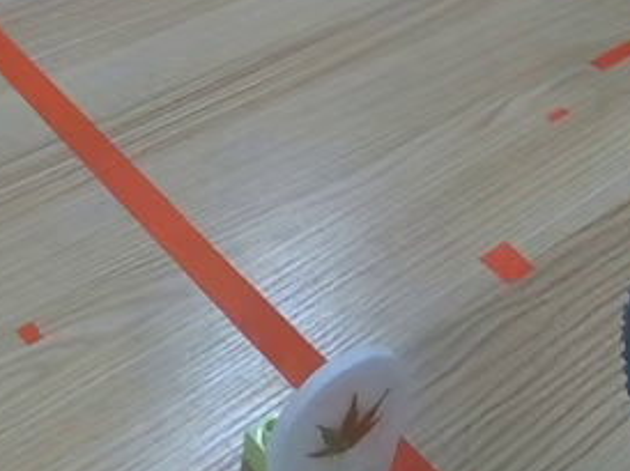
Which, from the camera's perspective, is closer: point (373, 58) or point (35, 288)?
point (35, 288)

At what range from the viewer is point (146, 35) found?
0.520 metres

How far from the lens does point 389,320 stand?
399 millimetres

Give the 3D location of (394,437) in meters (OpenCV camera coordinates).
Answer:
(0.027, 0.072, 0.323)

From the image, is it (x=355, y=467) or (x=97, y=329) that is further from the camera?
(x=97, y=329)

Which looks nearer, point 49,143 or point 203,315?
point 203,315

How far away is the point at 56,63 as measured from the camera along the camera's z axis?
49.4 centimetres

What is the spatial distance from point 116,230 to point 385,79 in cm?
18.7

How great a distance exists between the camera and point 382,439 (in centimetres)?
31.9

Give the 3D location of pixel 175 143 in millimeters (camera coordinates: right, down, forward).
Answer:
(-72, -47, 461)

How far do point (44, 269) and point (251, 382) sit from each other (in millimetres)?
108

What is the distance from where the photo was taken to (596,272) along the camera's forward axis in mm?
435

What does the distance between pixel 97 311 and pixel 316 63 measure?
21.2 centimetres

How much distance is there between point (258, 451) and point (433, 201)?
0.170 meters

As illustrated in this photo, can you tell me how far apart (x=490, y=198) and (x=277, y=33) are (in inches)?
6.55

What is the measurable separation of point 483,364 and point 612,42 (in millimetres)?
267

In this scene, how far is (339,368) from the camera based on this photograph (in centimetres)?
27.3

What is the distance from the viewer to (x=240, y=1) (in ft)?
1.819

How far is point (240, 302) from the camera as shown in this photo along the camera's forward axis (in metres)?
0.395

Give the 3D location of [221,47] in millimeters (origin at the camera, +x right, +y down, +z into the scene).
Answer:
(-54, -108, 521)

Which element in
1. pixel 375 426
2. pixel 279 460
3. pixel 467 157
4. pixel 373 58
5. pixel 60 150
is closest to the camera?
pixel 279 460

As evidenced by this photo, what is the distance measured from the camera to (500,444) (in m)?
0.363

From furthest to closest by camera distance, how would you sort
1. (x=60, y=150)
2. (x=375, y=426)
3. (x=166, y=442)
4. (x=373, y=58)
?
1. (x=373, y=58)
2. (x=60, y=150)
3. (x=166, y=442)
4. (x=375, y=426)
